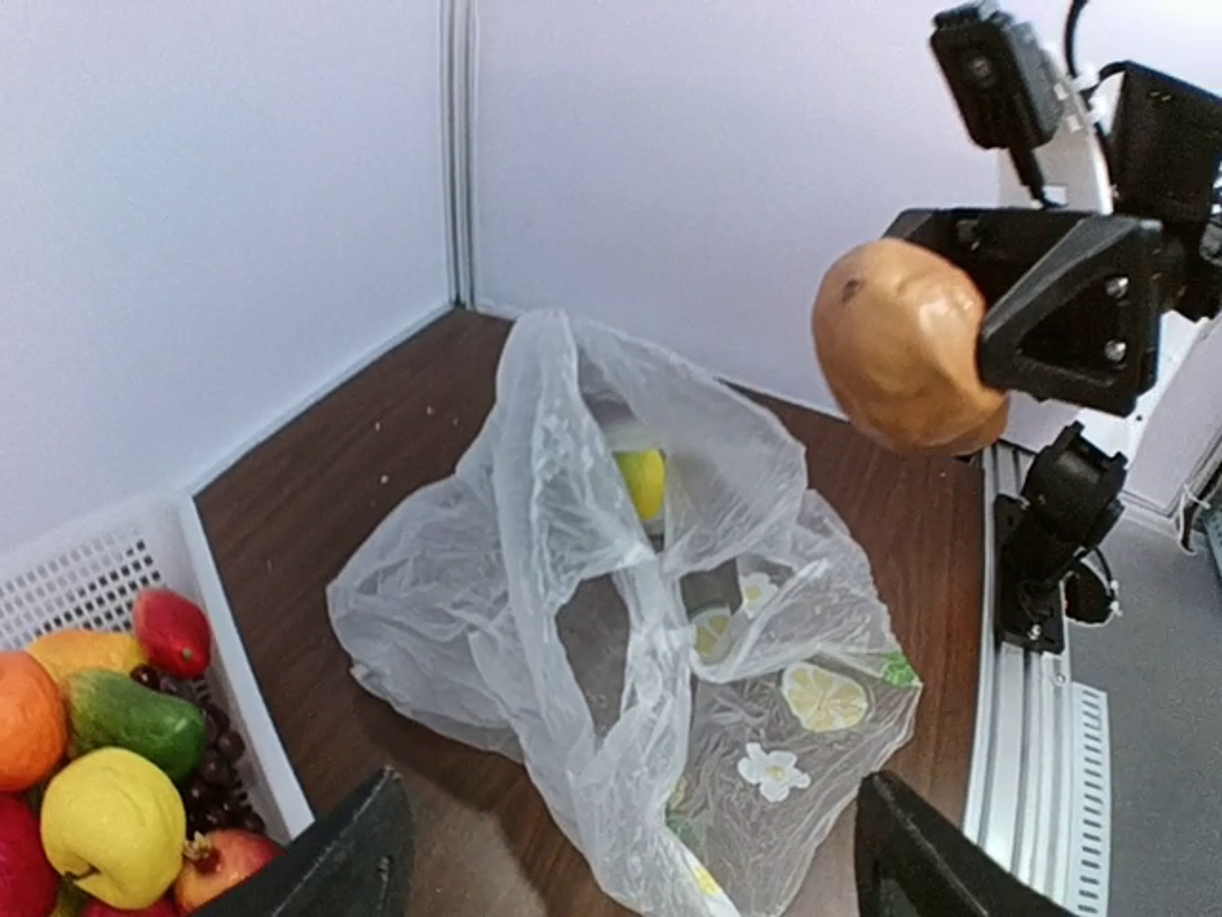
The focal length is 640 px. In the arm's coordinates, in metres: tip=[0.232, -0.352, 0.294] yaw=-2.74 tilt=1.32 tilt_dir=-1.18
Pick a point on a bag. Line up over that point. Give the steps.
Bag: pixel (749, 650)
Going straight down, the gripper lands: below the picture
Offset right in the picture ~ 0.075 m
Offset up in the picture ~ 0.172 m
Picture right, in the arm's axes = (cos(yaw), sin(yaw)) = (cos(-2.74), sin(-2.74)) = (-0.920, -0.391)
Picture up, in the arm's axes = (-sin(yaw), cos(yaw)) = (0.391, -0.920)
Move = offset right * picture right + offset up * picture up = 0.075 * (-0.920, -0.391) + 0.172 * (0.391, -0.920) = (-0.002, -0.188) m
Target = tip + move = (0.232, -0.352) + (-0.002, -0.188) = (0.230, -0.540) m
Length of the move = sqrt((-0.002)**2 + (-0.188)**2) = 0.188 m
Already lined up (within 0.02 m)? 0.188 >= 0.02, so no
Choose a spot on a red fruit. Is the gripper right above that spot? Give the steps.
Red fruit: pixel (172, 625)
Going straight down, the gripper lands: below the picture
Offset right in the picture ~ -0.275 m
Offset up in the picture ~ 0.155 m
Picture right, in the arm's axes = (cos(yaw), sin(yaw)) = (cos(-2.74), sin(-2.74)) = (-0.920, -0.391)
Picture up, in the arm's axes = (-sin(yaw), cos(yaw)) = (0.391, -0.920)
Move = offset right * picture right + offset up * picture up = -0.275 * (-0.920, -0.391) + 0.155 * (0.391, -0.920) = (0.314, -0.035) m
Target = tip + move = (0.232, -0.352) + (0.314, -0.035) = (0.546, -0.387) m
Length of the move = sqrt(0.314**2 + (-0.035)**2) = 0.316 m
Lined up (within 0.02 m)? 0.316 >= 0.02, so no
